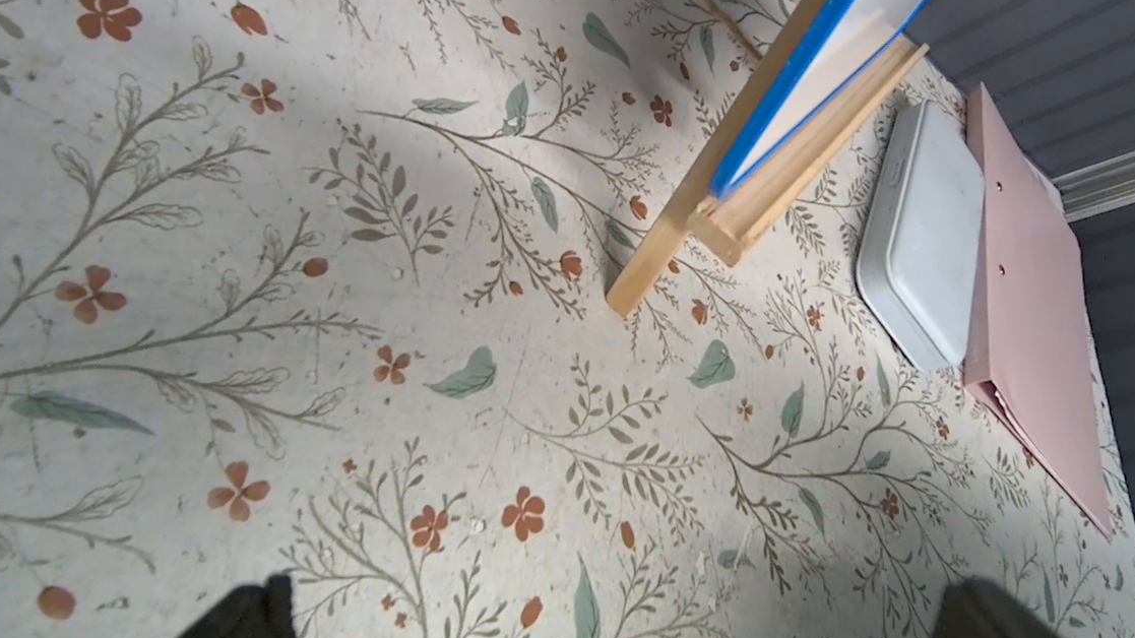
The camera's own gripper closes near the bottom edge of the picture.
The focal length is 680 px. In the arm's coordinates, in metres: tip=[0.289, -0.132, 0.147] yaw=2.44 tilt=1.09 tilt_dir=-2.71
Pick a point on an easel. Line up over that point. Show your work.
Easel: at (731, 222)
Going straight down, the gripper lands at: (301, 606)
Error right in the picture ~ 0.092 m
Error up in the picture ~ 0.107 m
Picture right, in the arm's axes = (cos(yaw), sin(yaw)) = (cos(2.44), sin(2.44)) = (-0.764, 0.645)
Picture up, in the arm's axes = (-sin(yaw), cos(yaw)) = (-0.645, -0.764)
Move = error right * picture right + error up * picture up = 0.092 * (-0.764, 0.645) + 0.107 * (-0.645, -0.764) = (-0.139, -0.022) m
Goal = tip + move = (0.289, -0.132) + (-0.139, -0.022) = (0.150, -0.154) m
Distance to move = sqrt((-0.139)**2 + (-0.022)**2) = 0.141 m
Lined up already (within 0.02 m)? 0.141 >= 0.02, so no
